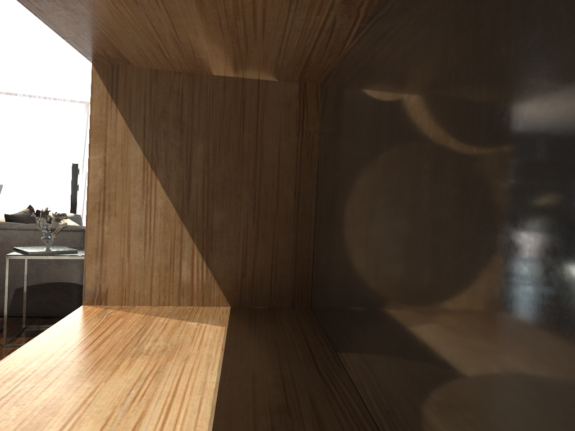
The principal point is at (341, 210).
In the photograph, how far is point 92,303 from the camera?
1.92 feet

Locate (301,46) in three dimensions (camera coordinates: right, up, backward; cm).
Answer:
(-4, 16, -47)

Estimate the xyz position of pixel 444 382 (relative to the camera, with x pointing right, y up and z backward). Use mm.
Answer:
(44, -73, -210)

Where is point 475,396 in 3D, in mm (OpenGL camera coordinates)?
(49, -69, -182)

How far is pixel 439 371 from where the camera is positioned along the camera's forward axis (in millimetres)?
217

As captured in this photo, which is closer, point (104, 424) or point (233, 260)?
point (104, 424)

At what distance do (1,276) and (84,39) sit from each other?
12.5ft

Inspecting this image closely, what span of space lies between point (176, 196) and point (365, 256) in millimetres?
327

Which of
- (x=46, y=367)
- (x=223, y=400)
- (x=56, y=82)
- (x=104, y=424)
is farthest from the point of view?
(x=56, y=82)

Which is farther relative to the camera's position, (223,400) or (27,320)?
(27,320)

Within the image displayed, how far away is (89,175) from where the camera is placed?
578 millimetres

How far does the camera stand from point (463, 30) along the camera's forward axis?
0.68 ft

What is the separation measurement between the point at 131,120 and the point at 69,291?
3607 mm

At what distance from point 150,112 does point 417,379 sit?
480 mm

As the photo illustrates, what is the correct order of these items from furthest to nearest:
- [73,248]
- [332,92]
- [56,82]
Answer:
[56,82] > [73,248] > [332,92]

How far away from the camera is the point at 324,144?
1.90ft

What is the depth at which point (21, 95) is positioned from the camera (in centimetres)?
834

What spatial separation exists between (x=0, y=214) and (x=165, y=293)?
9.50 meters

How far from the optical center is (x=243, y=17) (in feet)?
1.31

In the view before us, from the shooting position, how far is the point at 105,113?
1.90ft

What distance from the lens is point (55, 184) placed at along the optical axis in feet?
28.3

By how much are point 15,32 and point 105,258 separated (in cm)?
562

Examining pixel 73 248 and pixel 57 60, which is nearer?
pixel 73 248
